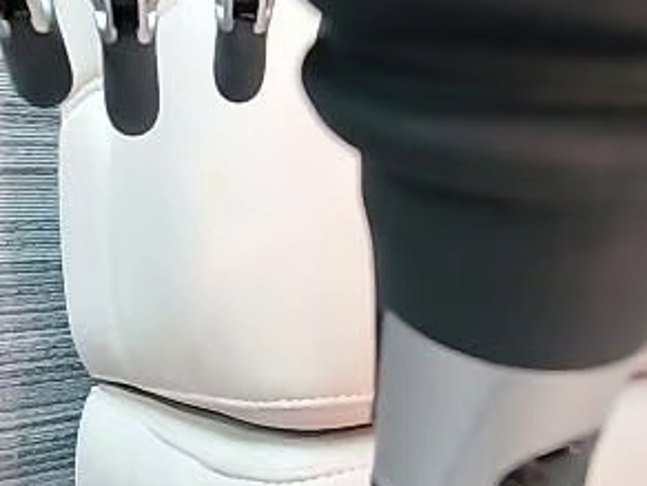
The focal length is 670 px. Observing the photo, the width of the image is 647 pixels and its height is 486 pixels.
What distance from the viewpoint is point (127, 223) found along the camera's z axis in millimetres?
399

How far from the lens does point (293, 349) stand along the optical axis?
0.33 m

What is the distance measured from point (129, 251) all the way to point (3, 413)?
270 millimetres

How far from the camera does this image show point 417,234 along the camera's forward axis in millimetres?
67

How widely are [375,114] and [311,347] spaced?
27.1 centimetres

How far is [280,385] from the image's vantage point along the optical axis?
0.33 metres

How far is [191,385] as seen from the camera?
0.35 meters

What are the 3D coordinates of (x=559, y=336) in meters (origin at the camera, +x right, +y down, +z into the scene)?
(0.022, 0.009, 0.067)

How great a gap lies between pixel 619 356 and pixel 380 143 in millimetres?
32

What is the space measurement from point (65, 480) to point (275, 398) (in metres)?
0.35

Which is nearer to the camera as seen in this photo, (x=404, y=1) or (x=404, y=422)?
(x=404, y=1)

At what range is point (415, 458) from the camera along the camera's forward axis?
0.08 metres

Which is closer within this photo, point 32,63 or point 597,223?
point 597,223

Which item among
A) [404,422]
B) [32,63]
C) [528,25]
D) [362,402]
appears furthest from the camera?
[362,402]

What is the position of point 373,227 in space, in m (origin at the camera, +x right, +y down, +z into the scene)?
(0.005, -0.002, 0.072)

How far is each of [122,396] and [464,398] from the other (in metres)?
0.41

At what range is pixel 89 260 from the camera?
46.4cm

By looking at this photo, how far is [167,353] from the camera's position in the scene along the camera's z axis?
0.36m

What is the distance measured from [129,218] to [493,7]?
36.7cm

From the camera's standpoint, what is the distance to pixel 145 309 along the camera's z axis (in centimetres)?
37.6

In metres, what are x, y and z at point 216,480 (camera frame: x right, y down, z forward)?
(-0.056, 0.122, 0.340)

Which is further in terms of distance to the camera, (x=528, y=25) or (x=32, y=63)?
(x=32, y=63)

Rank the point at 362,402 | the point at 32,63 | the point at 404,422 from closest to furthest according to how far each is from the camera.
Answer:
the point at 404,422 < the point at 32,63 < the point at 362,402
